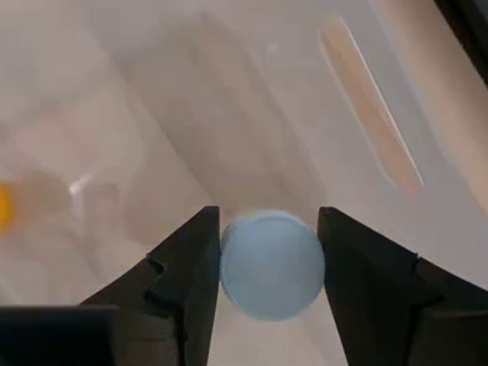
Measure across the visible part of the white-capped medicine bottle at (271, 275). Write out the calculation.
True size ≈ 2.6 cm
Opposite edges: (271, 209), (271, 319)
Size in pixels = 319 - 209 = 110 px
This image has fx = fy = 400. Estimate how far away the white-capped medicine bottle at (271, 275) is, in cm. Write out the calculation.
Distance = focal length * true size / size in pixels = 400 * 2.6 / 110 = 9.5 cm
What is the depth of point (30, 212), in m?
0.16
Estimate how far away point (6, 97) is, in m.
0.16
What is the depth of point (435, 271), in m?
0.07
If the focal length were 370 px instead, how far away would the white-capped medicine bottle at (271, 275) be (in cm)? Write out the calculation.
Distance = focal length * true size / size in pixels = 370 * 2.6 / 110 = 8.7 cm
